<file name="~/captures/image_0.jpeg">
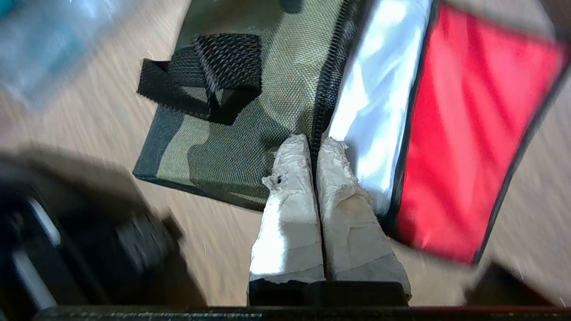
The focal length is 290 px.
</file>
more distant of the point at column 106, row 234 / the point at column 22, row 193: point at column 106, row 234
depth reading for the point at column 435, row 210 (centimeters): 39.3
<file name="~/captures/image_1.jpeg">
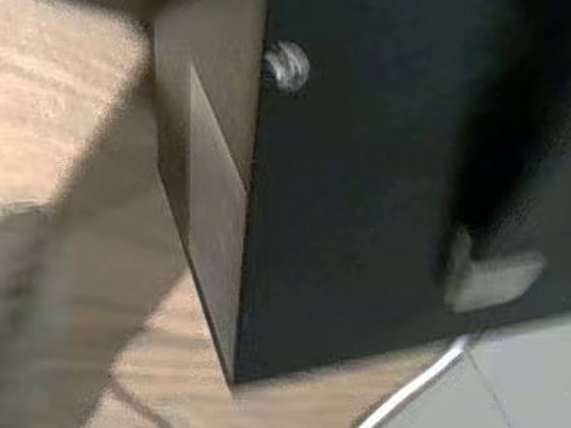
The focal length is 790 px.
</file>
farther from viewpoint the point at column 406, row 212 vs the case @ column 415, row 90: point at column 406, row 212
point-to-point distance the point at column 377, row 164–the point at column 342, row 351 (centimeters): 9.1
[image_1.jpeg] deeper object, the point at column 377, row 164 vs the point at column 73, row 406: point at column 73, row 406
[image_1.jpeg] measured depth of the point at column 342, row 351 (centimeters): 28.9
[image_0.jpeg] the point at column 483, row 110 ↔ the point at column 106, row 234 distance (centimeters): 49.6
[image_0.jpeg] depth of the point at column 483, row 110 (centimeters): 37.3
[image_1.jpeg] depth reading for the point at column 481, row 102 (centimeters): 21.7
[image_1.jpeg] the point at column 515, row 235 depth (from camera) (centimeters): 24.8
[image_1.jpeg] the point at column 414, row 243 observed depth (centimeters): 25.2
